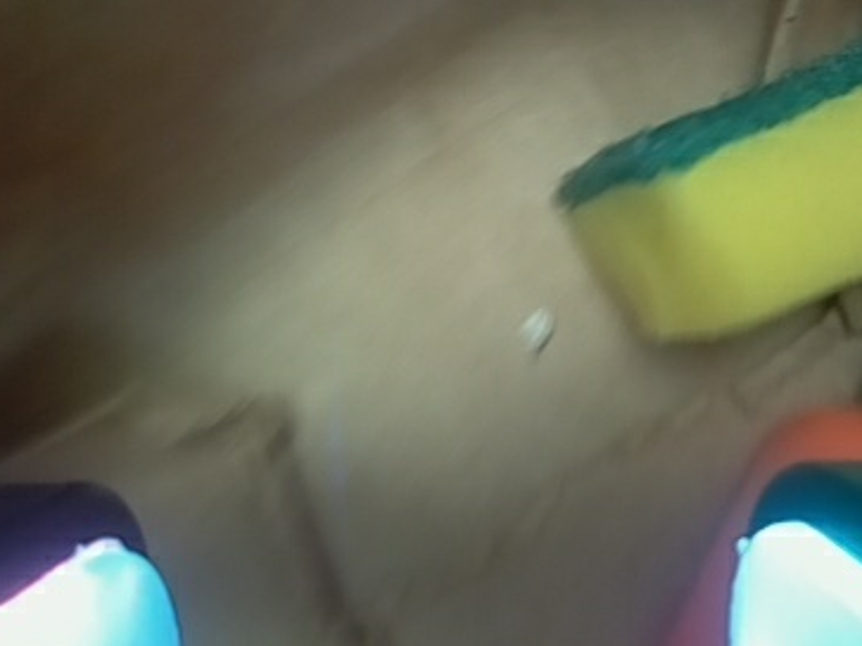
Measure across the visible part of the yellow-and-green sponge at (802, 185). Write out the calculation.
True size: about 2.9 cm
Edge pixels: (758, 89), (847, 283)
Size in the image = sqrt((847 - 758)^2 + (283 - 89)^2) = 213 px
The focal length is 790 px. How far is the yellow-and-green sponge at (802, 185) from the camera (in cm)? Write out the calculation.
Distance = focal length * true size / size in the image = 790 * 2.9 / 213 = 10.8 cm
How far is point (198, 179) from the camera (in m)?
0.136
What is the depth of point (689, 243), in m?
0.101
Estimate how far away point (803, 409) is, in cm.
13.9
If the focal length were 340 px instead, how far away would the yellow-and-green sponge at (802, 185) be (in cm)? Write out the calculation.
Distance = focal length * true size / size in the image = 340 * 2.9 / 213 = 4.6 cm
